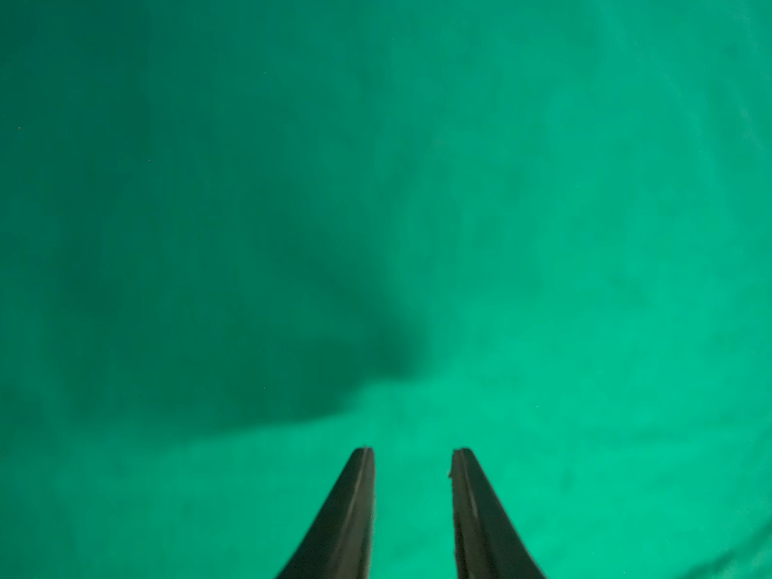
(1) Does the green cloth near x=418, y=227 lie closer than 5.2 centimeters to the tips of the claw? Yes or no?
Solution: No
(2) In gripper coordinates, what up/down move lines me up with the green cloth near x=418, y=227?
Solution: 5.6 centimeters up
